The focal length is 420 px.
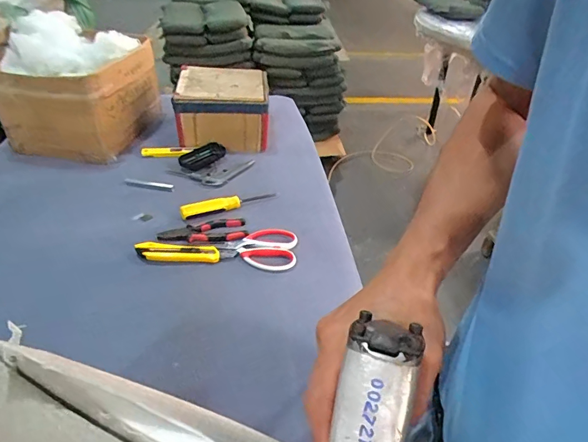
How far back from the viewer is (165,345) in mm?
569

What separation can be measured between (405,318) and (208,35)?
6.671ft

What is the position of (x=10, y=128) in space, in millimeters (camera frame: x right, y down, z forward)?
(-669, -217, 992)

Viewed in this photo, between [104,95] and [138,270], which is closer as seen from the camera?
[138,270]

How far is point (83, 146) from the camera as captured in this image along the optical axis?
0.980 meters

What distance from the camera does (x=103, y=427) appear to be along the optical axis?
0.292 meters

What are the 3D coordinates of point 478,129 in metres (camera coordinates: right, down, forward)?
(0.162, -0.080, 0.368)

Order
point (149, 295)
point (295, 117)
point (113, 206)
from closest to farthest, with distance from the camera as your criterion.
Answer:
point (149, 295), point (113, 206), point (295, 117)

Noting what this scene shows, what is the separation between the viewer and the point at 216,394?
52.2 centimetres

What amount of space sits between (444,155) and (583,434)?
23.1cm

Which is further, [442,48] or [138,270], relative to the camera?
[442,48]

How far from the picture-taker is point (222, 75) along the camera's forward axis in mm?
1052

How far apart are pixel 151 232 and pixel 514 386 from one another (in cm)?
64.7

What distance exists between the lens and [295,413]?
0.506m

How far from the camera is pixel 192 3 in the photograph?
2.587m

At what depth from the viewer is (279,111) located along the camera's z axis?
1.142m

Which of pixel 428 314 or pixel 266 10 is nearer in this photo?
pixel 428 314

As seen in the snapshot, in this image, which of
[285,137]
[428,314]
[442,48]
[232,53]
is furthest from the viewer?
[442,48]

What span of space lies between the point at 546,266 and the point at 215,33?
2.129 m

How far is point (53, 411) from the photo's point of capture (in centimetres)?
29.6

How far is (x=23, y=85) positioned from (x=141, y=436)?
2.800 feet

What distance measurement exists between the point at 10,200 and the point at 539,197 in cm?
88.2

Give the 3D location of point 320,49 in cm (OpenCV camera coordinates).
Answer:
(13.2, -85.6, 210.2)
